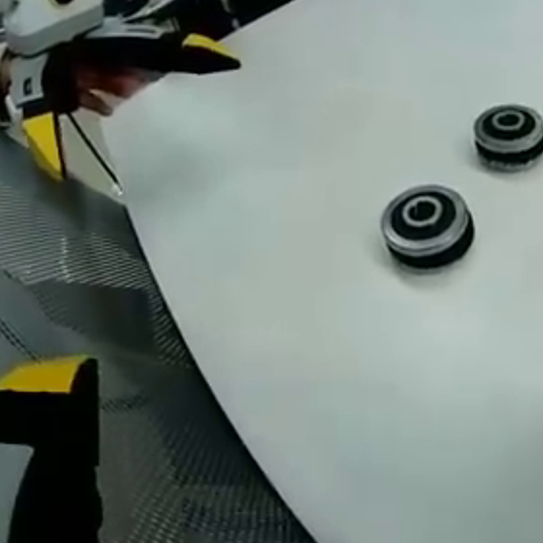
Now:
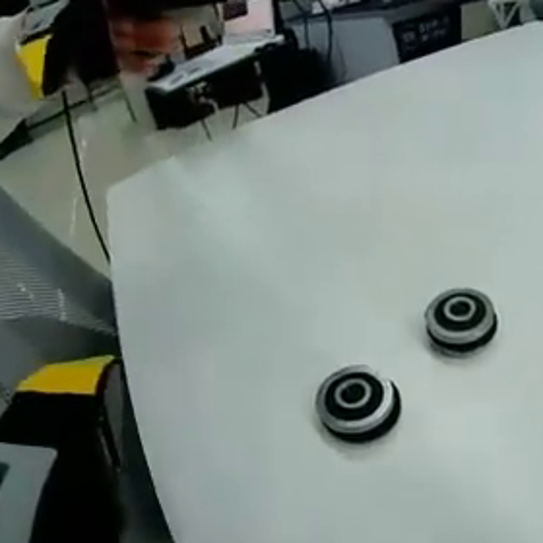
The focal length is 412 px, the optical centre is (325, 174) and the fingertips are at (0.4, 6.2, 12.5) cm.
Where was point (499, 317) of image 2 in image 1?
out of view
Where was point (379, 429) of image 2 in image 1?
[456, 248]
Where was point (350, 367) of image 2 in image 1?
[413, 188]
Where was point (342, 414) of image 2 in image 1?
[413, 234]
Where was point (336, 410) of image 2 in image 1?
[405, 230]
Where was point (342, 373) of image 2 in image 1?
[406, 194]
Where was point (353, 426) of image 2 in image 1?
[427, 247]
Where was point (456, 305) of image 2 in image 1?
[504, 117]
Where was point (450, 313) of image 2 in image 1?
[499, 124]
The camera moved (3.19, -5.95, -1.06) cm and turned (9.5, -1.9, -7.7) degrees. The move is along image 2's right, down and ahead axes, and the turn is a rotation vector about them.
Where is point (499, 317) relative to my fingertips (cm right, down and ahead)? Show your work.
Same point in image 1: out of view, so can't triangulate
Depth by eye ≈ 23.3 cm
Right of the camera ≈ 10.9 cm
Down from the camera ≈ 9.0 cm
Offset = (right, down, depth) − fingertips = (10.9, 9.0, 23.3) − (0.4, 6.2, 12.5) = (10.5, 2.8, 10.8) cm
If I closed now, would that point be between the fingertips? no
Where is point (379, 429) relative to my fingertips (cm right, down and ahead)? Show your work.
Same point in image 1: (456, 248)
Lens distortion: too large to triangulate
Depth by eye ≈ 17.8 cm
Right of the camera ≈ 2.7 cm
Down from the camera ≈ 12.9 cm
Offset = (right, down, depth) − fingertips = (2.7, 12.9, 17.8) − (0.4, 6.2, 12.5) = (2.3, 6.7, 5.3) cm
If I closed now, would that point be between the fingertips? no
